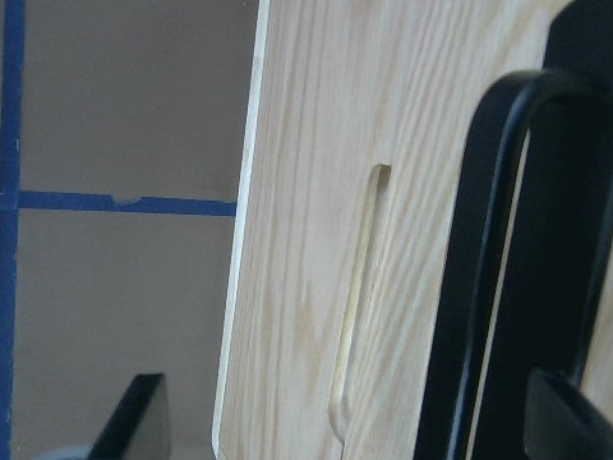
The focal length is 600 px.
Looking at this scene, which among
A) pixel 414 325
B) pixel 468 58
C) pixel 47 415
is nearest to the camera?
pixel 468 58

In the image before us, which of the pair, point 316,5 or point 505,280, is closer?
point 505,280

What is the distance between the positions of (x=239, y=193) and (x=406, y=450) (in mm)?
210

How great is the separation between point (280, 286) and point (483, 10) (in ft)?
0.594

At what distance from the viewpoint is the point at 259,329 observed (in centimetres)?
34.5

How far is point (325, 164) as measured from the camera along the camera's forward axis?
11.04 inches

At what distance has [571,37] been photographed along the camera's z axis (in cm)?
15.4

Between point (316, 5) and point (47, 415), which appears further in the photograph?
point (47, 415)

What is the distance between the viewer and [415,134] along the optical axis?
0.218 meters

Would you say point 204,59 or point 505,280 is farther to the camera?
point 204,59

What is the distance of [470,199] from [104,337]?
0.291m

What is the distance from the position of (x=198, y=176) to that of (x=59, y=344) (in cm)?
13.1

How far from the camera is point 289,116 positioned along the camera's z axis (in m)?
0.318

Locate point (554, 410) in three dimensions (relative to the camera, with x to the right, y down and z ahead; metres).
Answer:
(0.053, 0.039, 0.128)

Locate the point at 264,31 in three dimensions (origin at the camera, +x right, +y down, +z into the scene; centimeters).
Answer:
(-2.4, -11.5, 35.0)

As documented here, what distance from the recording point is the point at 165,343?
38.8cm

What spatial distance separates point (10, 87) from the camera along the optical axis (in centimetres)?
31.2

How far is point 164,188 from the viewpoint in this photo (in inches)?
14.24

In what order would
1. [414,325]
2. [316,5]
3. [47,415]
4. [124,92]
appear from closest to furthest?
[414,325], [316,5], [124,92], [47,415]

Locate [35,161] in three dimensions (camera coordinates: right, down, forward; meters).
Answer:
(-0.148, -0.037, 0.326)

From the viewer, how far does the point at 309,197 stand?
294 millimetres

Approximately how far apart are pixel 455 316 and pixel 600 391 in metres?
0.042

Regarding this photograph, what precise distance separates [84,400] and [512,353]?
0.982 ft
